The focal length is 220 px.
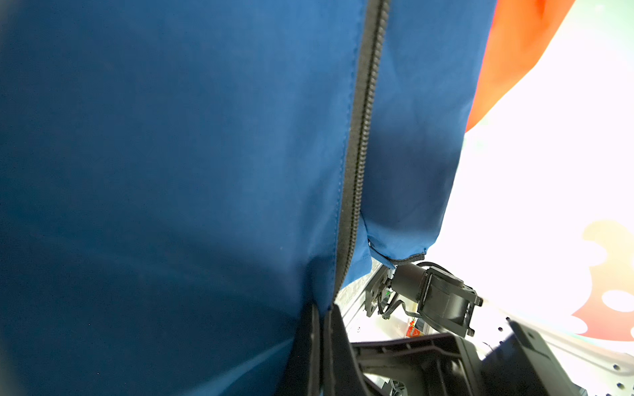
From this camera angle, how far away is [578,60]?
40.4 centimetres

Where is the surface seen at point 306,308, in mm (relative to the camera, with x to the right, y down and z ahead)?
(-4, 41, 91)

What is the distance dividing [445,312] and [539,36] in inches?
14.78

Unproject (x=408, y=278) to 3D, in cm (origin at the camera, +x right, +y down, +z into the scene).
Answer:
(17.3, 14.0, 42.2)

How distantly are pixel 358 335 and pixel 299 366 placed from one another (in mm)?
399

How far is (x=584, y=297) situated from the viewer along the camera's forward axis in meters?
0.528

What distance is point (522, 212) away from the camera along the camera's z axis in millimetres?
541

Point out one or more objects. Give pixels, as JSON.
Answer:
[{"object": "zipper", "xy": [360, 135]}]

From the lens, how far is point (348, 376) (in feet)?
0.205

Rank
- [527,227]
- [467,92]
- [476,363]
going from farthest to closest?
1. [527,227]
2. [467,92]
3. [476,363]

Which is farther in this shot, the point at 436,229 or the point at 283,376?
the point at 436,229

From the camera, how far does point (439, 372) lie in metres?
0.136

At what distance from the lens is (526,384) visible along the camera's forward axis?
0.117m

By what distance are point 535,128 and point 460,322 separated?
418 mm

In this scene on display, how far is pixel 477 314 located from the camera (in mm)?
390

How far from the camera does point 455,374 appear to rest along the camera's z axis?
0.132 metres

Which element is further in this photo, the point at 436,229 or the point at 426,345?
the point at 436,229

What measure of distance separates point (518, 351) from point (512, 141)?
0.547 metres
